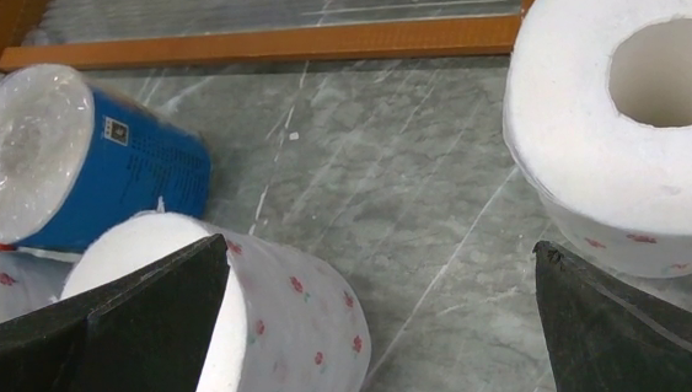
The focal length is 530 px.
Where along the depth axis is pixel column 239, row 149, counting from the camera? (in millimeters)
387 millimeters.
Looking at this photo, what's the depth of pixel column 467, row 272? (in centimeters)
29 centimeters.
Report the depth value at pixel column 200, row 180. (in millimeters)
380 millimeters.
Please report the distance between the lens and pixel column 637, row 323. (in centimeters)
8 centimeters.
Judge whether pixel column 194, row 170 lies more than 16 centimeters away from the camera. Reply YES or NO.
YES.
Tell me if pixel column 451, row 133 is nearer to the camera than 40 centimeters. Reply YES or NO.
YES.
